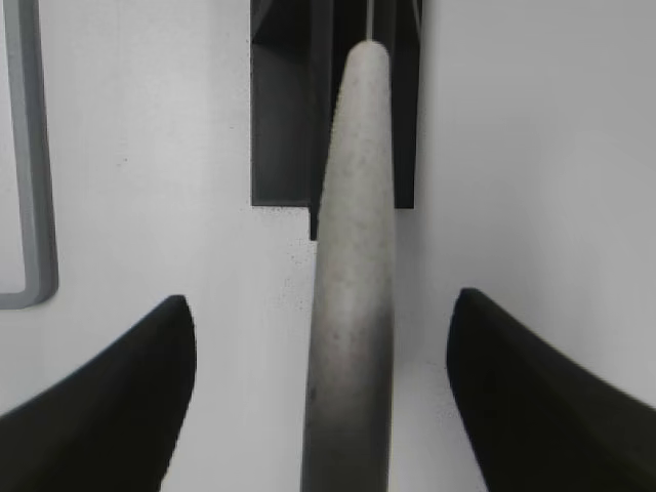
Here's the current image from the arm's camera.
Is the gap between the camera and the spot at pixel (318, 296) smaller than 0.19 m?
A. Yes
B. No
A
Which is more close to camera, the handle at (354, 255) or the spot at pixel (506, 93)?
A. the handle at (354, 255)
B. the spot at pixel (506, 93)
A
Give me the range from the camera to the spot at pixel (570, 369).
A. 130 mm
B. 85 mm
B
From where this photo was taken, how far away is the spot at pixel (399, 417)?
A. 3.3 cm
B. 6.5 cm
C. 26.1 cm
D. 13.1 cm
C
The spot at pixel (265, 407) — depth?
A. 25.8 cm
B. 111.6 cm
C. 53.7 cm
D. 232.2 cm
A
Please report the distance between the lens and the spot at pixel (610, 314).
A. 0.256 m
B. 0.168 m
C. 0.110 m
A
